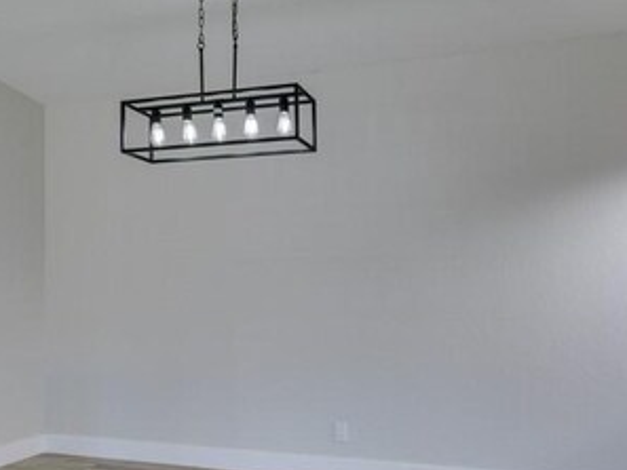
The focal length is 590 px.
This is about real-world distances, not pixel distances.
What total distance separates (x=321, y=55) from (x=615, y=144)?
1.93 meters

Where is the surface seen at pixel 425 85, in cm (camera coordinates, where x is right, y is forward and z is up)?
(75, 389, 97)

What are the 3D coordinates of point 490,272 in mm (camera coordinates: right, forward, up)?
(1139, 3632, -249)

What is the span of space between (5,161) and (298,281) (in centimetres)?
244

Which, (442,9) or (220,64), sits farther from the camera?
(220,64)

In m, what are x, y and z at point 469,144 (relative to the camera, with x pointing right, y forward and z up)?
(1.02, 3.76, 0.57)

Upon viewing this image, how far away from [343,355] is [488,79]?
80.2 inches

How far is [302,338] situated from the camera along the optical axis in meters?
4.05

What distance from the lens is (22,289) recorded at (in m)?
4.75

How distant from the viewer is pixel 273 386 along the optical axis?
13.5 ft

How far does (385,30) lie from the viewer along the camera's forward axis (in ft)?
11.9

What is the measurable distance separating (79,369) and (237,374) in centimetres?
140

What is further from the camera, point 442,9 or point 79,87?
point 79,87

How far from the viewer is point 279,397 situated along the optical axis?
408cm

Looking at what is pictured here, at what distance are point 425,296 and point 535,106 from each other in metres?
1.37

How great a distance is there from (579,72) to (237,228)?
2.48 m

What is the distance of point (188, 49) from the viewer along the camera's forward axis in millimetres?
4006

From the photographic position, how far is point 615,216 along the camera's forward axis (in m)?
3.39

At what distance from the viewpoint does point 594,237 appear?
11.2 feet

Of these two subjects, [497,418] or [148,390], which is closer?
[497,418]

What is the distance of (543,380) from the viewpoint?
3444mm
